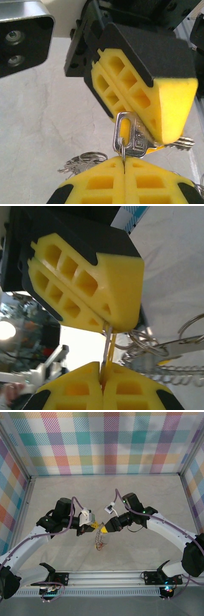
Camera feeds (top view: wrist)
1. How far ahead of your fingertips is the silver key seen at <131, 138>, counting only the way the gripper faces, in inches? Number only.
0.3
